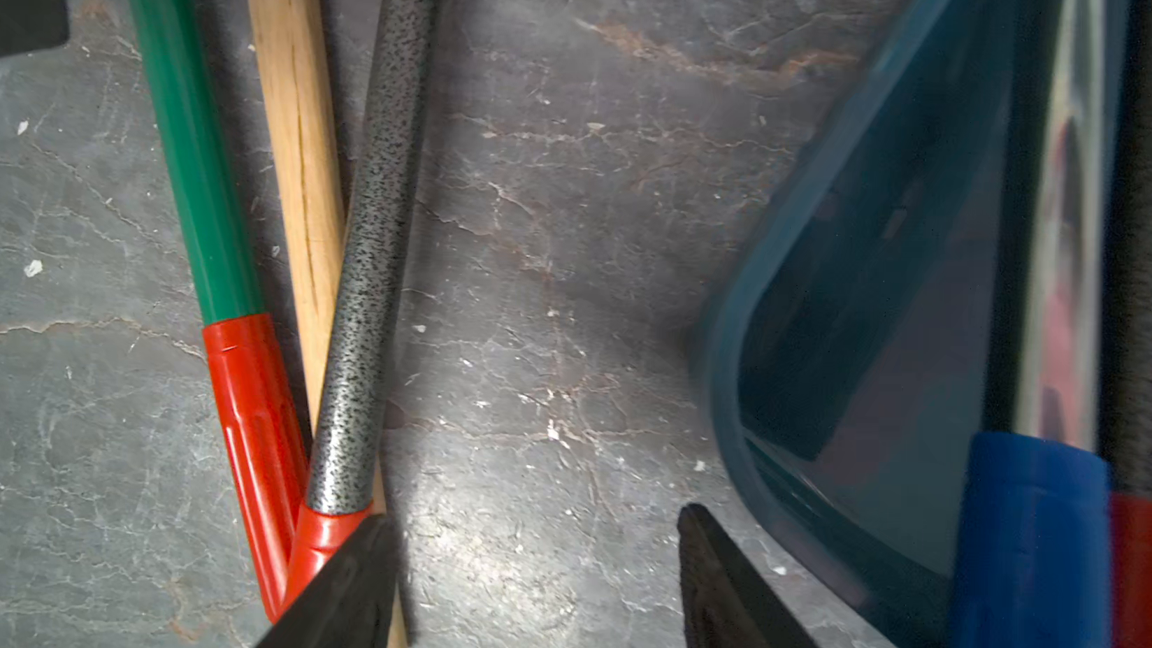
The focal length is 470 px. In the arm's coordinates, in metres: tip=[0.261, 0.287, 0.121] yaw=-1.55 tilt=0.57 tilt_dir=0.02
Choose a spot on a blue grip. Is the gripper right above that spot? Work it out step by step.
Blue grip: at (1030, 609)
Where the gripper would land: (535, 443)
Offset right in the image ≈ 0.119 m
Offset up in the image ≈ -0.017 m
Image right, in the arm's axes = (cos(yaw), sin(yaw)) = (cos(-1.55), sin(-1.55)) = (0.021, -1.000)
Image up, in the arm's axes = (-sin(yaw), cos(yaw)) = (1.000, 0.021)
Move = offset right × image right + offset up × image up = 0.119 × (0.021, -1.000) + (-0.017) × (1.000, 0.021) = (-0.015, -0.119) m
Target = tip + move = (0.261, 0.287) + (-0.015, -0.119) = (0.246, 0.168) m
Distance to move = √((-0.015)² + (-0.119)²) = 0.120 m
Lined up (within 0.02 m)? 0.120 ≥ 0.02, so no
